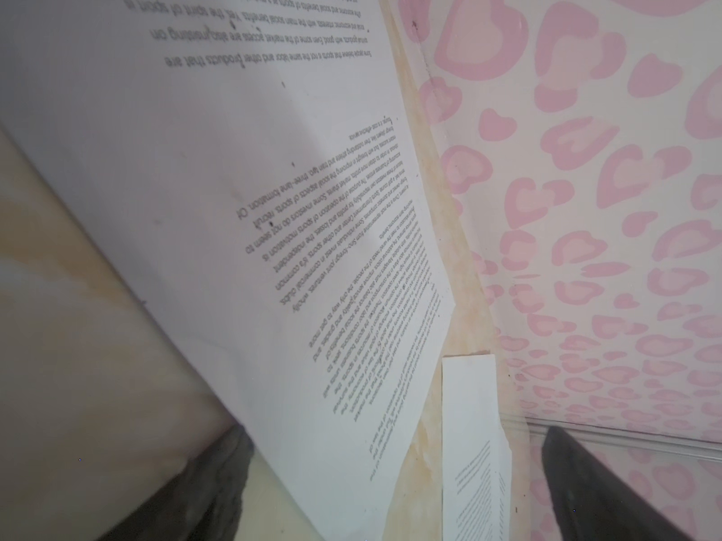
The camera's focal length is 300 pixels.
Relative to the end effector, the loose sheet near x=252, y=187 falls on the left.
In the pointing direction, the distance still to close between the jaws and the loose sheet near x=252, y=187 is 48 millimeters.
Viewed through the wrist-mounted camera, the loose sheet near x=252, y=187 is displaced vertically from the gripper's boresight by 64 millimeters up.
